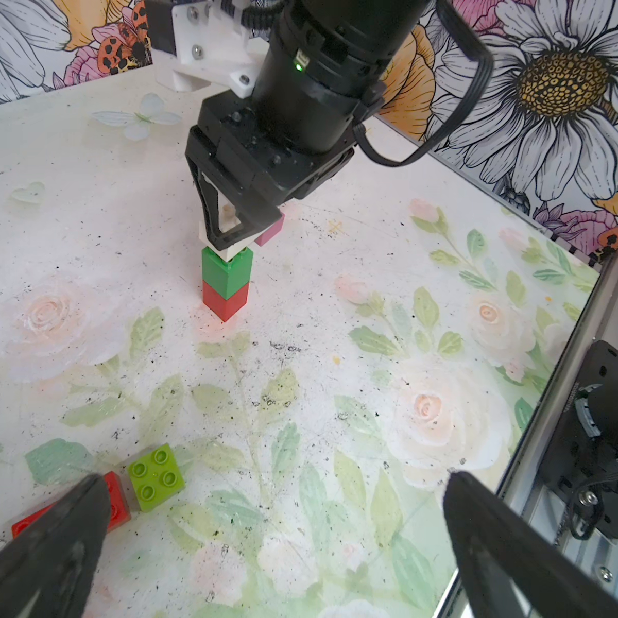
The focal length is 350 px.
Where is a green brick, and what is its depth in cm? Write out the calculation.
Pixel: (228, 275)
Edges: (202, 272), (250, 274)
Size in pixels = √((250 − 202)² + (274 − 272)²) = 48 px
Physical size ≈ 4.2 cm
Depth = focal length × physical size ÷ size in pixels = 350 × 4.2 ÷ 48 = 30.6 cm
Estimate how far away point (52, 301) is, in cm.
32.4
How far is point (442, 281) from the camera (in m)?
0.415
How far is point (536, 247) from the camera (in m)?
0.479
